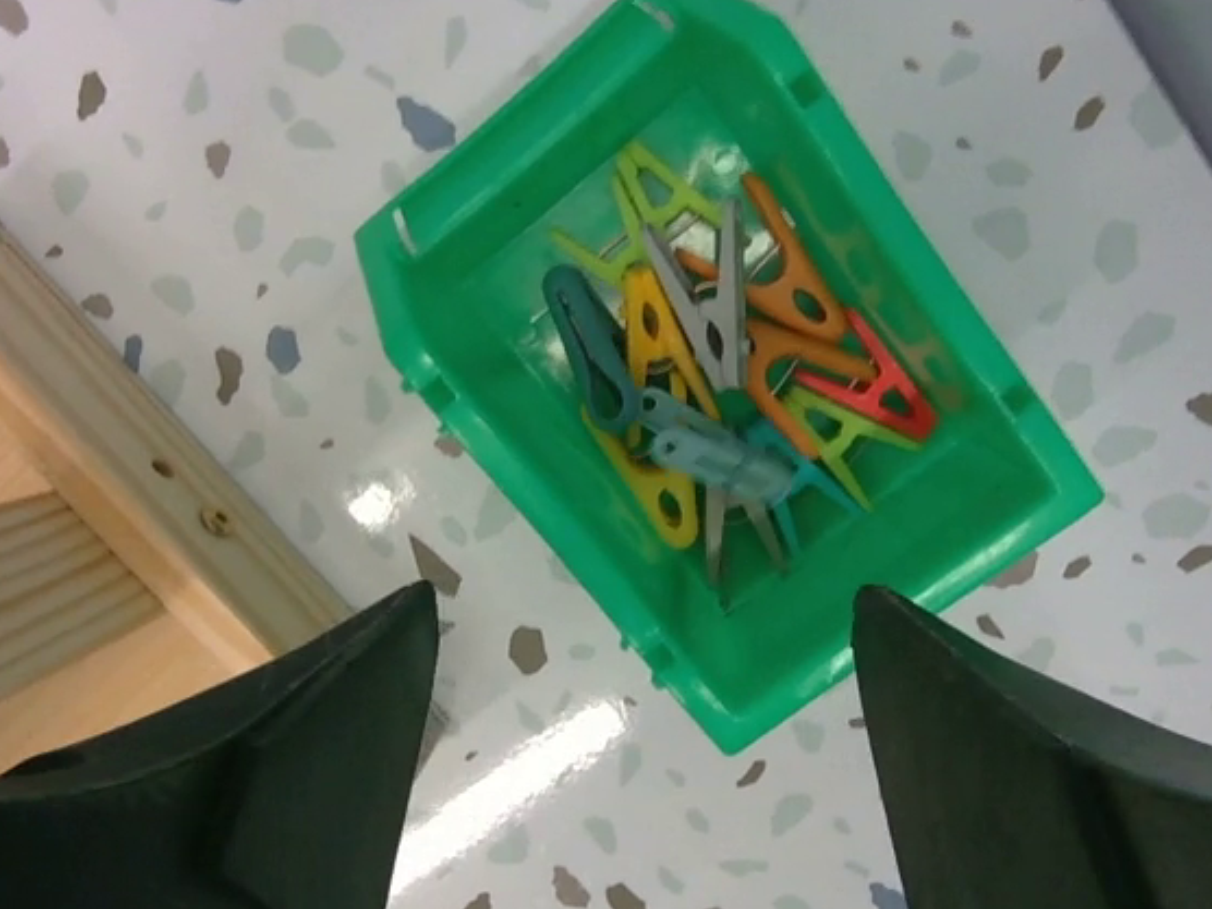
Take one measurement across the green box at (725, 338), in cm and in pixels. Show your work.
Actual span: about 11.9 cm
Opposite edges: (504, 491), (908, 213)
Span in pixels = sqrt((908 - 504)^2 + (491 - 213)^2) = 490 px
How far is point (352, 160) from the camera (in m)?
0.28
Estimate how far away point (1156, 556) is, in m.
0.30
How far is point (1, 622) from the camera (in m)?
0.21
